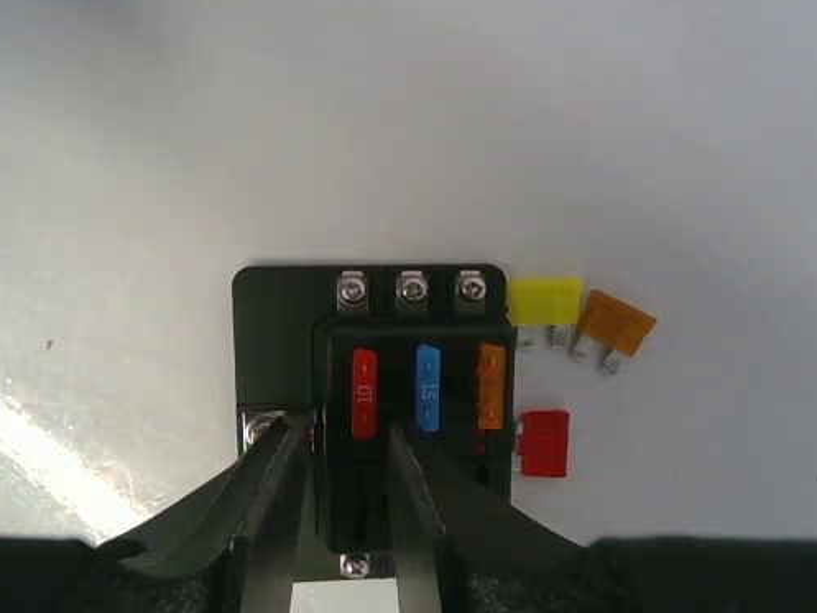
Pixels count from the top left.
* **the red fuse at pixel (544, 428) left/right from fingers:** Right 57mm
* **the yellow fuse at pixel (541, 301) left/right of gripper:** Right
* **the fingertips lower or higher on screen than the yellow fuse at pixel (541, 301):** Lower
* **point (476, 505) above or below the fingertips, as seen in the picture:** Below
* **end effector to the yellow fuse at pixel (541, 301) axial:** 38mm
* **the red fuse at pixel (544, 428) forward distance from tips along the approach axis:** 16mm
